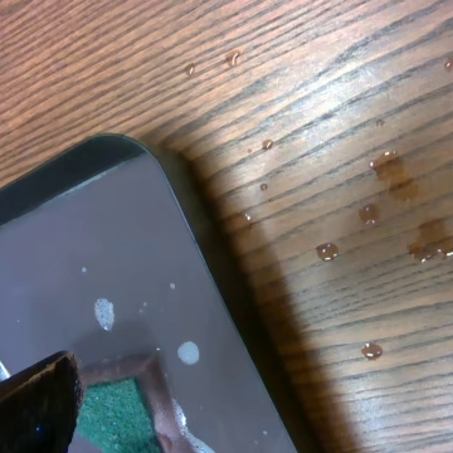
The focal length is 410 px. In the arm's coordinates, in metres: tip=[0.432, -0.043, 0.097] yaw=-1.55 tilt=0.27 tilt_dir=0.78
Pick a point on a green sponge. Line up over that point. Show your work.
Green sponge: at (115, 422)
Spot straight below the gripper: (316, 249)
Gap right in the picture ~ -0.100 m
Gap up in the picture ~ -0.092 m
Picture right, in the arm's axes = (cos(yaw), sin(yaw)) = (cos(-1.55), sin(-1.55)) = (0.021, -1.000)
Picture up, in the arm's axes = (-sin(yaw), cos(yaw)) = (1.000, 0.021)
Move = gap right * picture right + gap up * picture up = -0.100 * (0.021, -1.000) + (-0.092) * (1.000, 0.021) = (-0.094, 0.098) m
Goal = tip + move = (0.432, -0.043) + (-0.094, 0.098) = (0.338, 0.055) m
Length of the move = sqrt((-0.094)**2 + 0.098**2) = 0.136 m
Lined up to begin with (within 0.02 m)? 0.136 >= 0.02, so no
